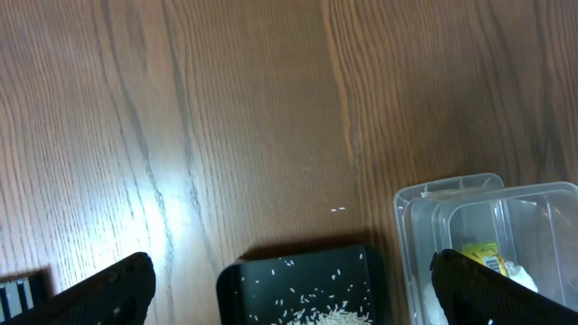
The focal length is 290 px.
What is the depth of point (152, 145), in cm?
35.7
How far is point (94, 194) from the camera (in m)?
0.353
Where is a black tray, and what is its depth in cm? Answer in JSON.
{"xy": [305, 271], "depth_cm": 36.2}
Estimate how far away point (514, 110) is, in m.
0.376
